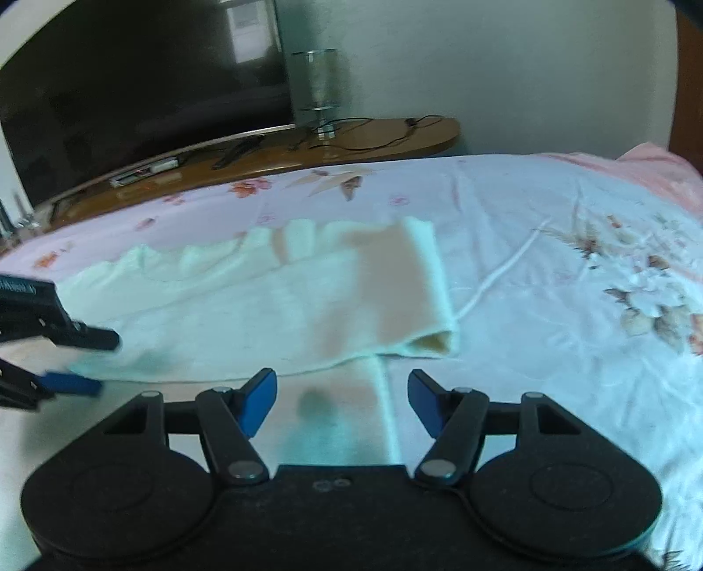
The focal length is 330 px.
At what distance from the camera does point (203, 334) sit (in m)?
0.23

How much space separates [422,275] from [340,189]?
207 millimetres

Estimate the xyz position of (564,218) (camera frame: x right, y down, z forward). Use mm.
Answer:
(254, -93, 309)

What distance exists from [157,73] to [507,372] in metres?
1.05

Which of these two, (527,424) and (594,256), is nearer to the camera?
(527,424)

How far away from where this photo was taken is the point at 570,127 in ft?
3.14

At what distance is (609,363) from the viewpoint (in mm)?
174

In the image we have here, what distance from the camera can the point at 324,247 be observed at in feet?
0.98

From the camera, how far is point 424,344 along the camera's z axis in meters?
0.21

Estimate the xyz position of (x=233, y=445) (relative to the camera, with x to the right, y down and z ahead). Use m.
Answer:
(-0.025, 0.032, 0.065)

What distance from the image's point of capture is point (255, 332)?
0.23 meters

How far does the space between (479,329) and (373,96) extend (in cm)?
102.5

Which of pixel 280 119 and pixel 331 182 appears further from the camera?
pixel 280 119

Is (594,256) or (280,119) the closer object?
(594,256)

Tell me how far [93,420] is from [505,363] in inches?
11.57

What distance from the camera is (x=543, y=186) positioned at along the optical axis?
371 mm

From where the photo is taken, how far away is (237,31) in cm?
60.0

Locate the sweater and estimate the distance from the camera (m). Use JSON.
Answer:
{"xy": [273, 303], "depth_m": 0.251}
